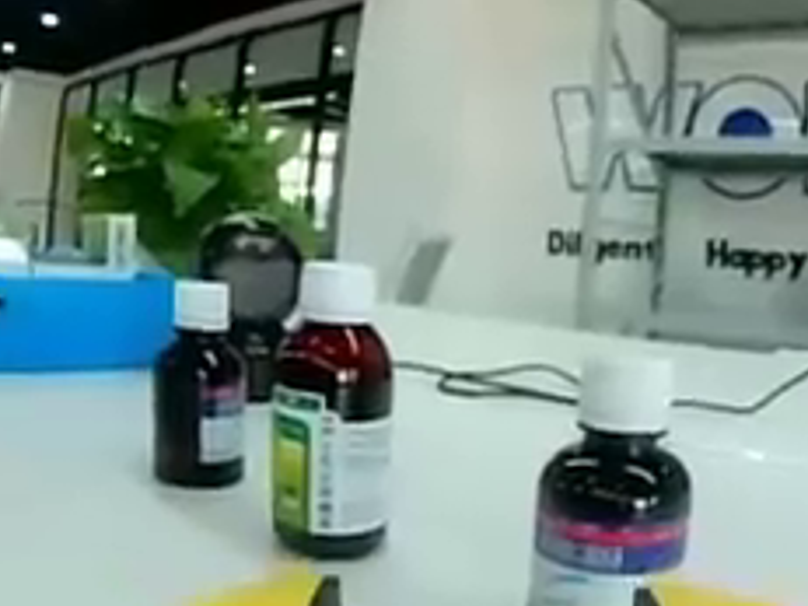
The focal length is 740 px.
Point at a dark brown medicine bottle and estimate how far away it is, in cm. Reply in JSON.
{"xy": [330, 376], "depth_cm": 26.6}
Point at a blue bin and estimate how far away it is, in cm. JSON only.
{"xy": [68, 317], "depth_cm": 51.1}
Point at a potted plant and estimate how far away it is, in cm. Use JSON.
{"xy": [183, 166], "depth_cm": 82.5}
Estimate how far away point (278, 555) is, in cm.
26.7
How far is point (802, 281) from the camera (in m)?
2.546
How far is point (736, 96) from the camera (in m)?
2.746
